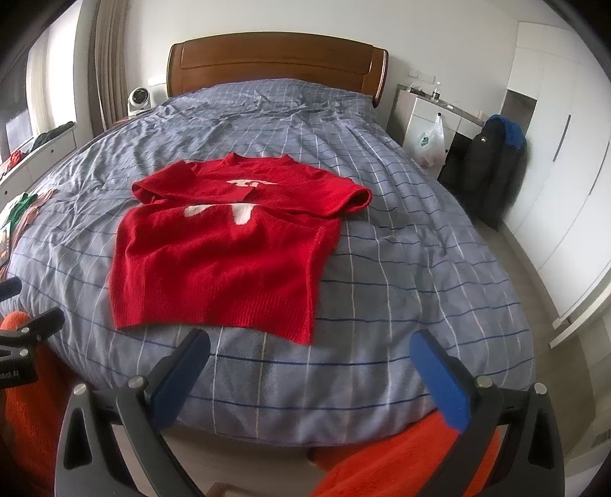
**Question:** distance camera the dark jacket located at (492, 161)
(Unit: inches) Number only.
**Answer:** 49.5

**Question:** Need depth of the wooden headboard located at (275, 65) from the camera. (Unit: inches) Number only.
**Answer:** 51.0

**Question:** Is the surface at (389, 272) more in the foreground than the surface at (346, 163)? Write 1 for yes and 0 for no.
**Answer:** 1

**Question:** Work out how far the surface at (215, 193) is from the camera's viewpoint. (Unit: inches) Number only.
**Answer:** 15.7

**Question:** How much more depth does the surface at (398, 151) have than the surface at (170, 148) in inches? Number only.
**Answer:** 7.0

